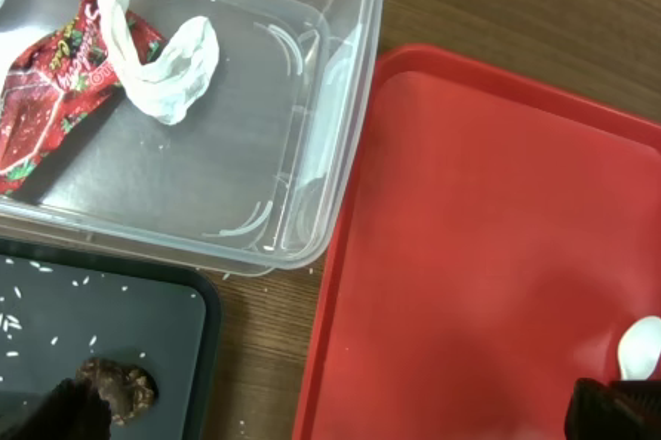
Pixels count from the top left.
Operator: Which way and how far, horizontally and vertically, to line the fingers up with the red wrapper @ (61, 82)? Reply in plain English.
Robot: 157 millimetres to the left and 30 millimetres up.
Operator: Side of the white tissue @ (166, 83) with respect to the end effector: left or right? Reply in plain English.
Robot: Left, that's it.
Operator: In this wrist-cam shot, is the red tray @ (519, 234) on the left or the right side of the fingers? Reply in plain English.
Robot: For the red tray @ (519, 234), it's right.
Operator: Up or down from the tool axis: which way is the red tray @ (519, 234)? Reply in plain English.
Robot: In the gripper frame, pointing straight at the red tray @ (519, 234) requires the gripper to move down.
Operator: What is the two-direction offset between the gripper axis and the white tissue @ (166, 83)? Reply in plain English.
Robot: You'd move 99 millimetres to the left and 28 millimetres up.
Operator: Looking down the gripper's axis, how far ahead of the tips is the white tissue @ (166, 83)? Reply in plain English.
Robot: 218 millimetres from the fingertips.
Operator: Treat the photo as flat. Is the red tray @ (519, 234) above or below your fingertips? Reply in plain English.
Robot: In the photo, the red tray @ (519, 234) is above the fingertips.
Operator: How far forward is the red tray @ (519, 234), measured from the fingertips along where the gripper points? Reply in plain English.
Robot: Close to 250 millimetres.
